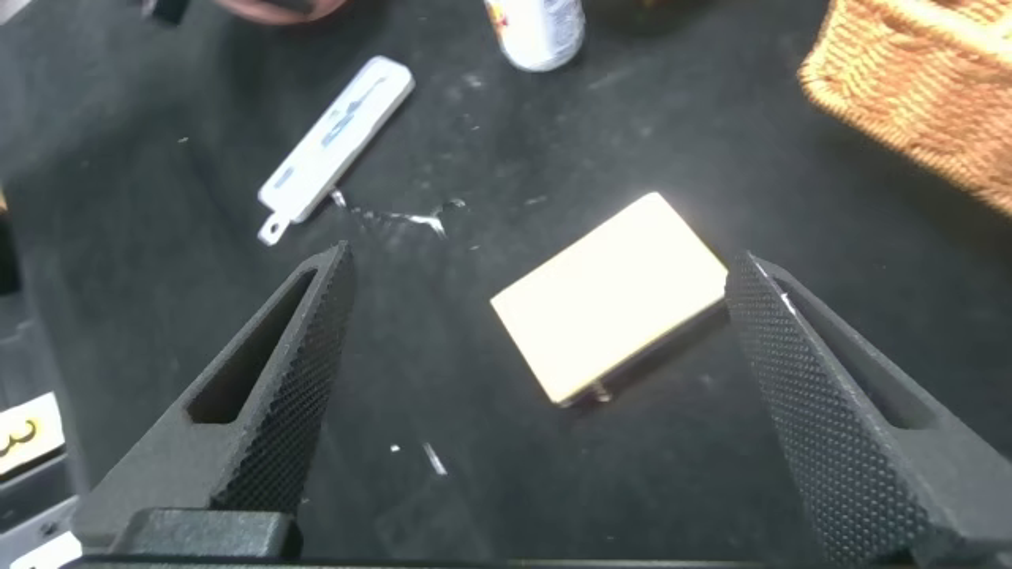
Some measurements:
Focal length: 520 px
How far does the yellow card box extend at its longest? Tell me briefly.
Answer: Best guess, 9.8 cm.
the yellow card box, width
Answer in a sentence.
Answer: It's about 6.1 cm across.
